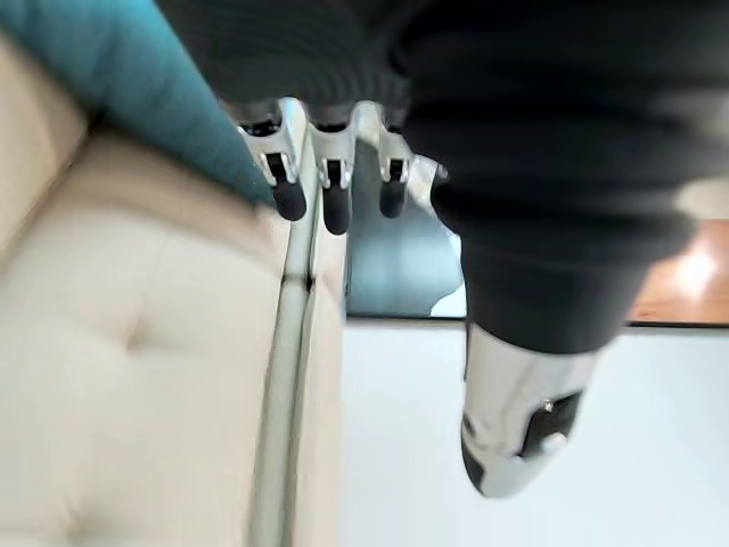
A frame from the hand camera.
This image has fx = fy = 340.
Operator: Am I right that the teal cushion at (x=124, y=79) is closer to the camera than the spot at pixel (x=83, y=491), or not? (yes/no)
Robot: No.
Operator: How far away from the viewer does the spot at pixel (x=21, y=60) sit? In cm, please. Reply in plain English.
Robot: The spot at pixel (x=21, y=60) has a depth from the camera of 38.4 cm.
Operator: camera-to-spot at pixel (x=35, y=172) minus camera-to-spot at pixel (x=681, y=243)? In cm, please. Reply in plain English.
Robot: With the spot at pixel (x=681, y=243) set to zero depth, the spot at pixel (x=35, y=172) sits at 35.7 cm.
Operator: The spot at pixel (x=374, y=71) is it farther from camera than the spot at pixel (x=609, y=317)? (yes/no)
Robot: No.
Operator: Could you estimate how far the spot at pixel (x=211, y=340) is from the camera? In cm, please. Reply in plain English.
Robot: From the viewpoint of this photo, the spot at pixel (x=211, y=340) is 47.3 cm away.
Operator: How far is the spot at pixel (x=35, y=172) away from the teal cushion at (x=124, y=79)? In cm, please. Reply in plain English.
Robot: The straight-line distance between the spot at pixel (x=35, y=172) and the teal cushion at (x=124, y=79) is 16.0 cm.
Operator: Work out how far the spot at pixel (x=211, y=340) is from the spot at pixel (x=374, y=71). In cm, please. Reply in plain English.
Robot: distance from the spot at pixel (x=211, y=340) to the spot at pixel (x=374, y=71) is roughly 47.0 cm
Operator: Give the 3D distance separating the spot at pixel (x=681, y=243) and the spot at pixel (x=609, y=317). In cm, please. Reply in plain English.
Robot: The spot at pixel (x=681, y=243) and the spot at pixel (x=609, y=317) are 4.0 cm apart.
